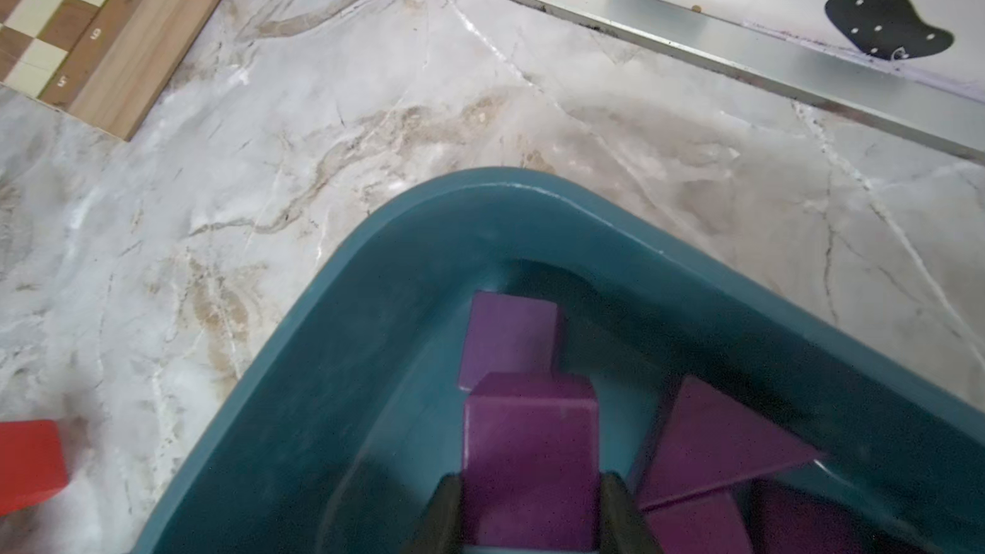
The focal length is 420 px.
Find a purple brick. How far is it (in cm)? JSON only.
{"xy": [529, 416], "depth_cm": 9.3}
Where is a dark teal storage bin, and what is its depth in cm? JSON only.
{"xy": [281, 523], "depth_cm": 13.5}
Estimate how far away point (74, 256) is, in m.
0.209
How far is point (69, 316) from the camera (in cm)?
20.0
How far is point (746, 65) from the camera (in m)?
0.204
